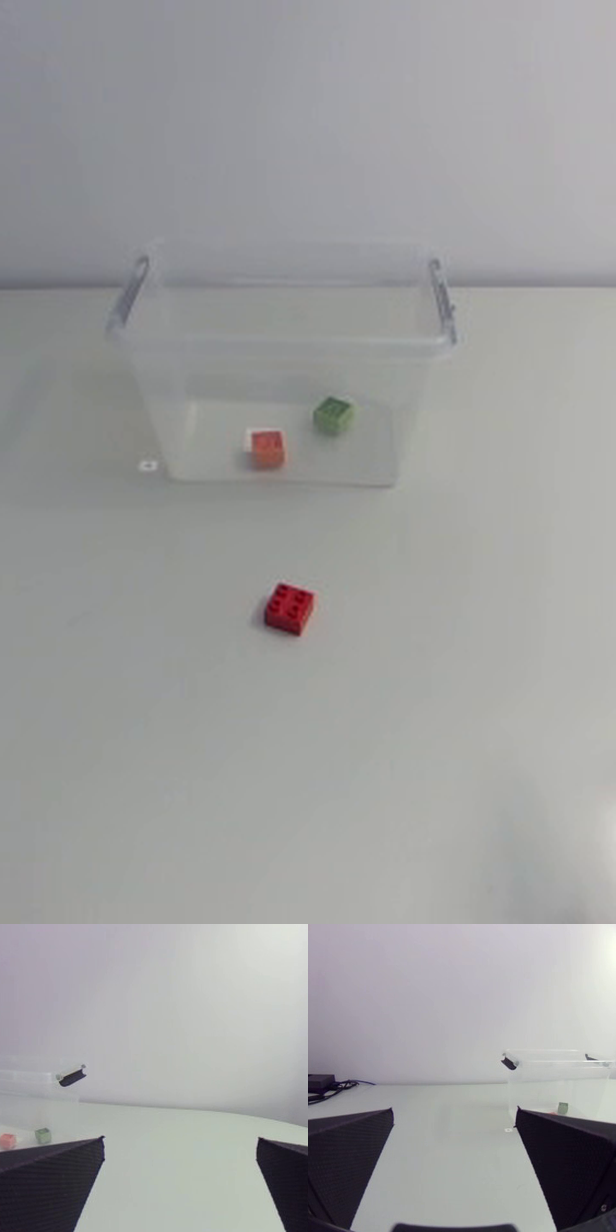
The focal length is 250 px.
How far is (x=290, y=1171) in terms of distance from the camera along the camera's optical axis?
0.07 m

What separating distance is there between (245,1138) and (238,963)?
52.7 centimetres

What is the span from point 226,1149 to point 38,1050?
668 millimetres

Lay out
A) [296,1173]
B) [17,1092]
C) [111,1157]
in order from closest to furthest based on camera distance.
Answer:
[296,1173], [17,1092], [111,1157]

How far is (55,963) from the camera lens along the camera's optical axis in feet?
2.35

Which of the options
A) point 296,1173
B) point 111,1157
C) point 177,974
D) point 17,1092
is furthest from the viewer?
point 177,974

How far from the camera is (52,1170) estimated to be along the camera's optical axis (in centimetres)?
6.6

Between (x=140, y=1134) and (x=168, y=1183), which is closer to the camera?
(x=168, y=1183)

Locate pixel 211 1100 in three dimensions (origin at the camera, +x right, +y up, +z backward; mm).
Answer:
(186, -73, -794)

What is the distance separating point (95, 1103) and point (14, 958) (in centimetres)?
60.6

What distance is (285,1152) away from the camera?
73mm

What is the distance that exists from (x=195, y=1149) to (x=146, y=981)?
1.657 feet

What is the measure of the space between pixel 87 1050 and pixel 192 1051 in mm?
333

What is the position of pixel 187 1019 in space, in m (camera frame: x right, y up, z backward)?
(0.099, 0.179, -0.740)

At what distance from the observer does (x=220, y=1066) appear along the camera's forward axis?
2.519 ft

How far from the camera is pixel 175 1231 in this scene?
283mm

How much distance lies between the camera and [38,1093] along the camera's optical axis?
37.6 centimetres

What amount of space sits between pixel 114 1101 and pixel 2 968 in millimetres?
649

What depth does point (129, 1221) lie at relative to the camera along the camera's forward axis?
0.30m

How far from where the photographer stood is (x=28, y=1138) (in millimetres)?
406

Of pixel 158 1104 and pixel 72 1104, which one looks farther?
pixel 158 1104

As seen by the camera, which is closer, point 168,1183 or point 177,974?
point 168,1183

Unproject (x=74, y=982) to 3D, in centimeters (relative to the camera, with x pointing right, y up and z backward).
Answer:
(-26.0, 30.3, -72.9)
